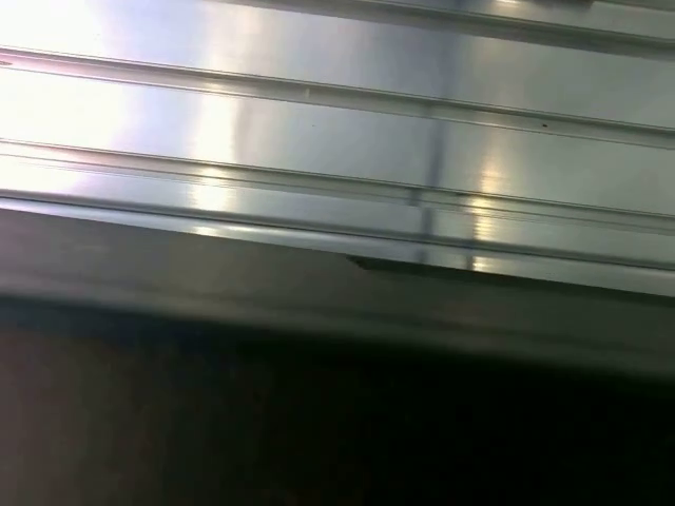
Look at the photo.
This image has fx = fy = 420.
Estimate the real-world distance between the spot at (519, 238) and the spot at (234, 116).
13.9cm.
Estimate the real-world distance between the spot at (46, 103) and the spot at (341, 40).
12.8cm.
Estimate the real-world distance between the spot at (187, 75) and the spot at (503, 205).
15.2cm.
Camera distance of the spot at (46, 103)?
17.5cm.
I want to know how far the spot at (519, 238) is from the camera.
19.2cm.
Please report the distance between the lens and the spot at (234, 116).
17.9cm.
depth of the spot at (187, 75)
17.8cm.
What's the distance from my viewpoint to the spot at (341, 40)?
18.0cm.
